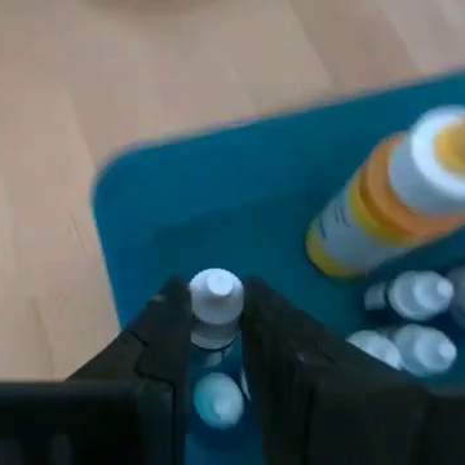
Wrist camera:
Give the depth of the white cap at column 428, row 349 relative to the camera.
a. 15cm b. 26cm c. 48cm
a
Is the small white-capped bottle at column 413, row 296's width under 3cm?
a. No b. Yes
b
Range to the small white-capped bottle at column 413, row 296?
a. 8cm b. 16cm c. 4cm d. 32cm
b
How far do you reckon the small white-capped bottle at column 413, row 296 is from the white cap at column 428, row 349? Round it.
2cm.
